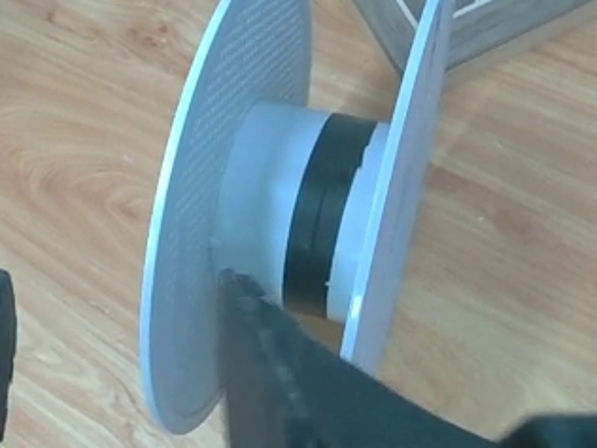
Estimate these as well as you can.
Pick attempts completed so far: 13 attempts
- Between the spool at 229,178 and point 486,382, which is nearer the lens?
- The spool at 229,178
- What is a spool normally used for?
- Holding wound material, such as wire or thread.
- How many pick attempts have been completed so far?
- 13 attempts
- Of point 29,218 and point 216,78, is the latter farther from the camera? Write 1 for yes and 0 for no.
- 0
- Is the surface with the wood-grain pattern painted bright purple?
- No, the wood-grain surface is light brown.
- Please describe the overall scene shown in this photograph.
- A pale bluish-grey spool with two round flanges and a black band around its core rests on a light brown wood-grain surface. A blurry dark object extends across the lower part of the view in front of the spool. Part of a greyish object with white lines is visible at the top right.
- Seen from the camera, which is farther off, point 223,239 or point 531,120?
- Point 531,120
